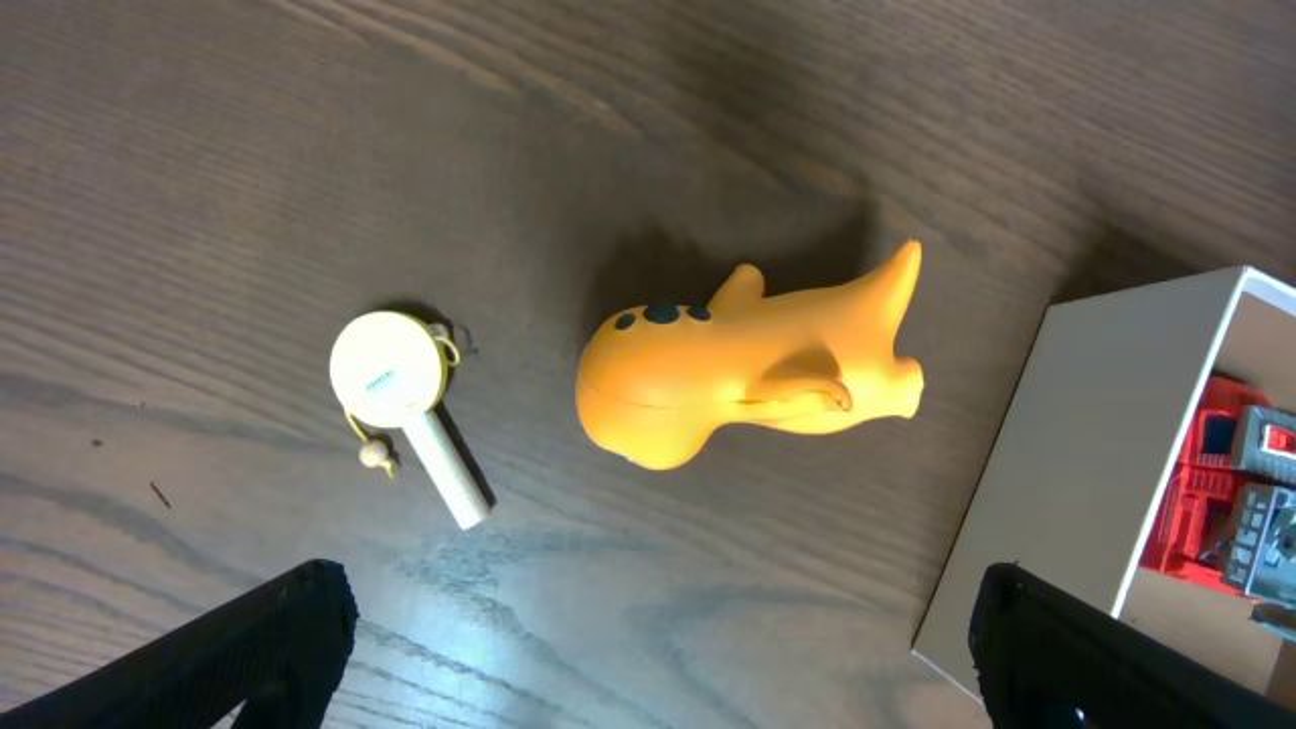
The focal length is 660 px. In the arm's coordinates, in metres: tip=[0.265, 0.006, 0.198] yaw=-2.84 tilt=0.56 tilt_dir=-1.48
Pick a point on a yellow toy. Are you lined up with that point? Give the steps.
Yellow toy: pixel (780, 363)
Spot straight below the gripper: (592, 477)
Error right in the image ≈ 0.067 m
Error up in the image ≈ 0.048 m
Image right, in the arm's axes = (cos(yaw), sin(yaw)) = (cos(-2.84), sin(-2.84)) = (-0.955, -0.297)
Image up, in the arm's axes = (-sin(yaw), cos(yaw)) = (0.297, -0.955)
Move = error right * image right + error up * image up = 0.067 * (-0.955, -0.297) + 0.048 * (0.297, -0.955) = (-0.050, -0.066) m
Target = tip + move = (0.265, 0.006) + (-0.050, -0.066) = (0.215, -0.060) m
Length of the move = sqrt((-0.050)^2 + (-0.066)^2) = 0.083 m
Lined up (within 0.02 m)? 0.083 >= 0.02, so no
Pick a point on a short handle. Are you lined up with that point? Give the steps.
Short handle: pixel (426, 432)
Spot straight below the gripper: (592, 477)
Error right in the image ≈ -0.072 m
Error up in the image ≈ 0.020 m
Image right, in the arm's axes = (cos(yaw), sin(yaw)) = (cos(-2.84), sin(-2.84)) = (-0.955, -0.297)
Image up, in the arm's axes = (-sin(yaw), cos(yaw)) = (0.297, -0.955)
Move = error right * image right + error up * image up = -0.072 * (-0.955, -0.297) + 0.020 * (0.297, -0.955) = (0.075, 0.002) m
Target = tip + move = (0.265, 0.006) + (0.075, 0.002) = (0.340, 0.008) m
Length of the move = sqrt(0.075^2 + 0.002^2) = 0.075 m
Lined up (within 0.02 m)? 0.075 >= 0.02, so no
